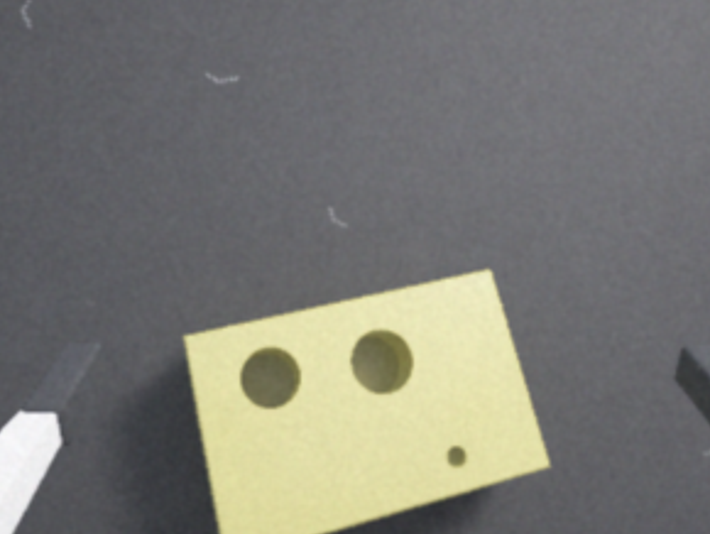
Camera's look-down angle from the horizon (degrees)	73
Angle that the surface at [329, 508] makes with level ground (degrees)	0
